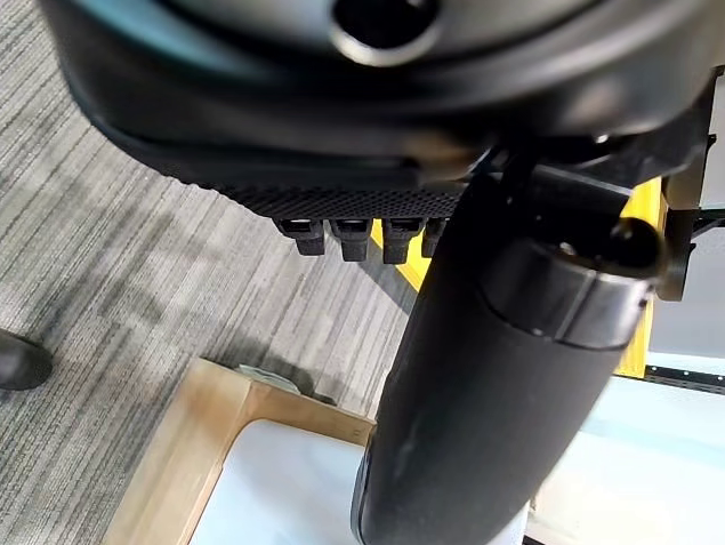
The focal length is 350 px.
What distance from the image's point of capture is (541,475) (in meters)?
0.069

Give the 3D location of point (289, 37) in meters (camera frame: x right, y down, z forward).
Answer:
(-0.009, -0.029, 0.045)

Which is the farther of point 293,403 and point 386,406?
point 293,403

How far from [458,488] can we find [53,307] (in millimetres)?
593

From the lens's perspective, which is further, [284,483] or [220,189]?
[284,483]

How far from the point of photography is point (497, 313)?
2.18 inches

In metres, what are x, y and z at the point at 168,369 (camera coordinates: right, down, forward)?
(-0.316, 0.159, 0.575)

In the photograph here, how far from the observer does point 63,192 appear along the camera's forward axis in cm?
48.5

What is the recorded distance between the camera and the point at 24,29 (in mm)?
455

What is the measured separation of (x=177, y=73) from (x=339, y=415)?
614mm

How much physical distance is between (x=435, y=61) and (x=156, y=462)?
0.651m

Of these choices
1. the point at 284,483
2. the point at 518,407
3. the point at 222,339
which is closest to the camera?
the point at 518,407

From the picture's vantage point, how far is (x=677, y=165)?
0.168 ft

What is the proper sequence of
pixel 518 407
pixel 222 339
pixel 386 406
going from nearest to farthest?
pixel 518 407, pixel 386 406, pixel 222 339

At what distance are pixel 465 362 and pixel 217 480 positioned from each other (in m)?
0.511

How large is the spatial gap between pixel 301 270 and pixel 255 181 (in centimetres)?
70.0

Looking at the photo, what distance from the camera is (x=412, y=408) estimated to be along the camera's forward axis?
0.071 m

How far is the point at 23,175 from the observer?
18.03 inches

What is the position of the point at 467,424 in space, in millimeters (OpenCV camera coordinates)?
(20, 29, 64)

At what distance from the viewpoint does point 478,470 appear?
0.219 ft

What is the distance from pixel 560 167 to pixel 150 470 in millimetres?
662

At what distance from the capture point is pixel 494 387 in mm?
60

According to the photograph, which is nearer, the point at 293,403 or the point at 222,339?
the point at 293,403
